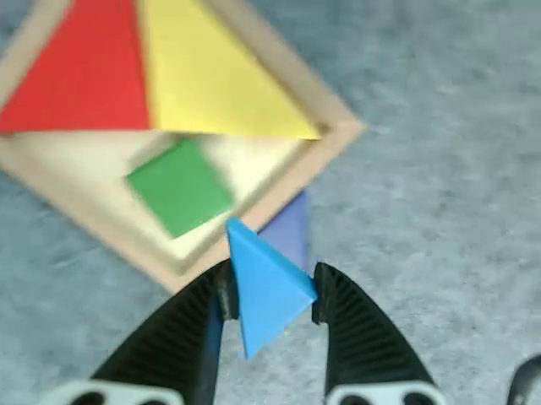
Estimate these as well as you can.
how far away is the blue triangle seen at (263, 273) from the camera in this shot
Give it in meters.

0.115 metres.

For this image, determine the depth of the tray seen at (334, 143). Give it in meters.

0.161 metres.

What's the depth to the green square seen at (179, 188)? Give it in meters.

0.166 metres.

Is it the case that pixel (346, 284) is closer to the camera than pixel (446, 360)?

Yes.

